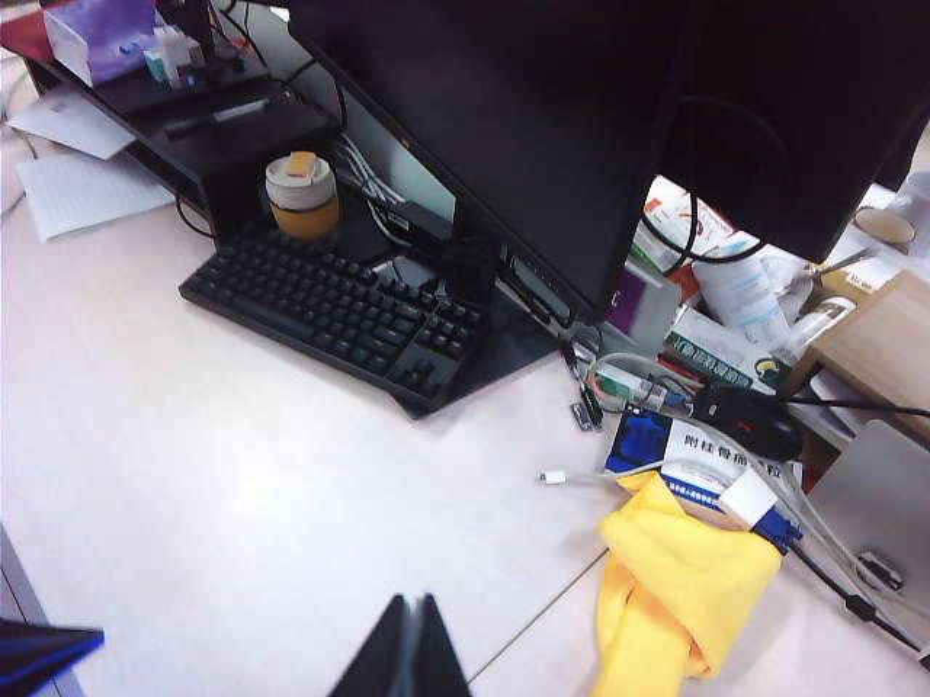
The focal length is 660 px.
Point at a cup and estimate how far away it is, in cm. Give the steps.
Location: (298, 180)
Opposite edges: (295, 151), (309, 240)
Span in pixels = √((309 - 295)² + (240 - 151)²) = 90 px
True span ≈ 11.0 cm
Depth = focal length · true span / span in pixels = 660 · 11.0 / 90 = 80.7 cm
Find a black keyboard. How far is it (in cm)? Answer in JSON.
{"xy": [385, 333], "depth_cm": 74.9}
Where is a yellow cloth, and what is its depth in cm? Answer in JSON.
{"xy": [683, 584], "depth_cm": 56.0}
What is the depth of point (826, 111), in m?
0.55
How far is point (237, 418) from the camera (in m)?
0.71
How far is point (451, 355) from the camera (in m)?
0.73
